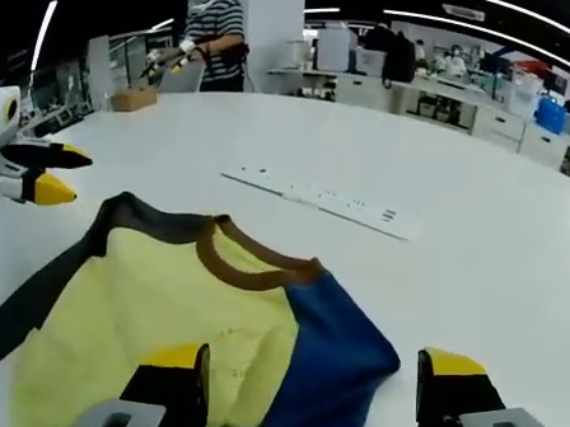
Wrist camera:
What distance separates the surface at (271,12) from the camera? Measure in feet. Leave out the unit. 7.6
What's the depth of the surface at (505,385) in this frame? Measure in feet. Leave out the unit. 0.4
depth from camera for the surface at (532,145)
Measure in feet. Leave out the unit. 4.2
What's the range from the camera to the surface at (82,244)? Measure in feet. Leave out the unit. 0.8
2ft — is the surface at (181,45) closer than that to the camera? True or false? False.
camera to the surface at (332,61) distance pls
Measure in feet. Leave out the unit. 6.8
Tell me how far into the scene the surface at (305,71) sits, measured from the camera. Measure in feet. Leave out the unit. 7.2
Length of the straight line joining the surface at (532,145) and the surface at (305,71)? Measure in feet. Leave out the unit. 6.5
